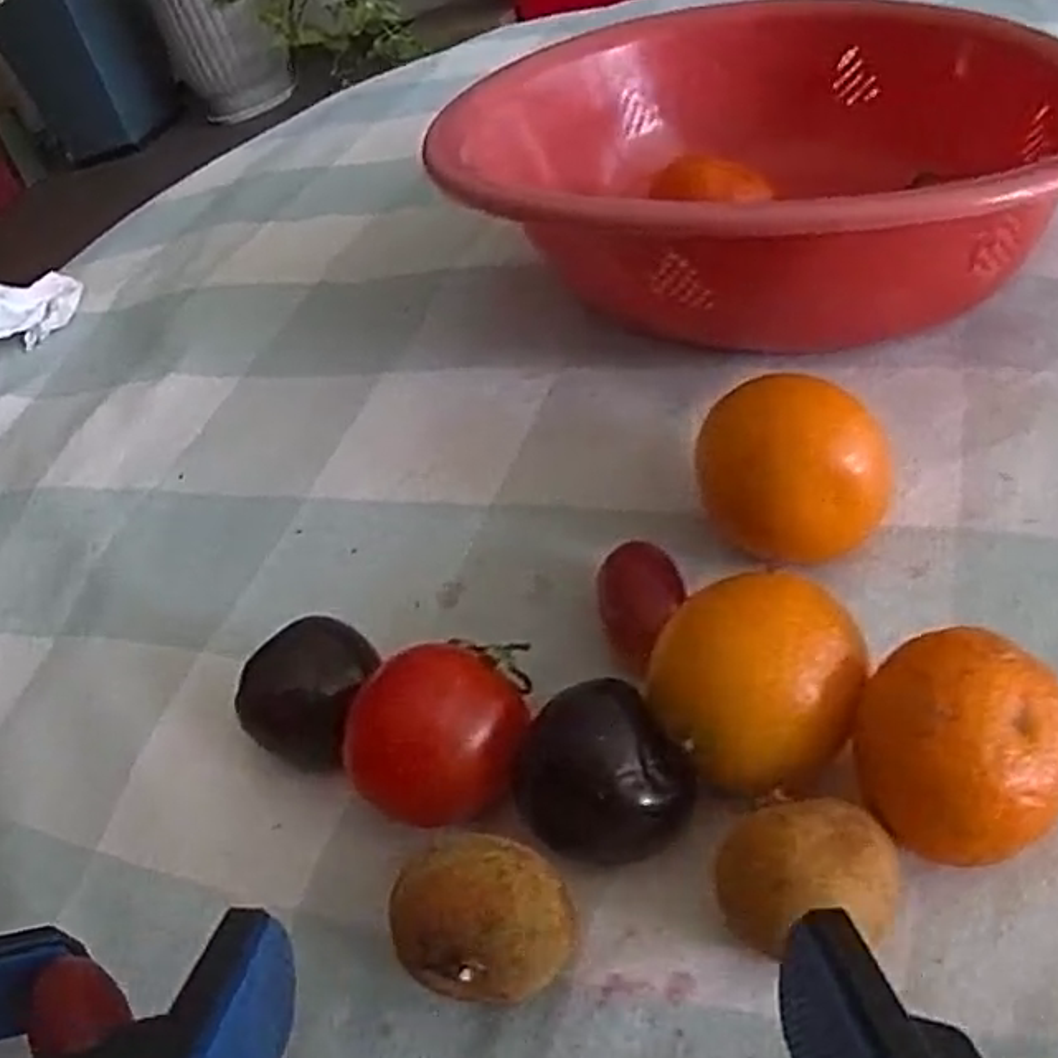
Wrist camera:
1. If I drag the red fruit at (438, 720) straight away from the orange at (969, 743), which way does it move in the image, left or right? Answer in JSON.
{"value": "left"}
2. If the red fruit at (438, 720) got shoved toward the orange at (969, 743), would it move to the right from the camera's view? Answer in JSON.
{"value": "yes"}
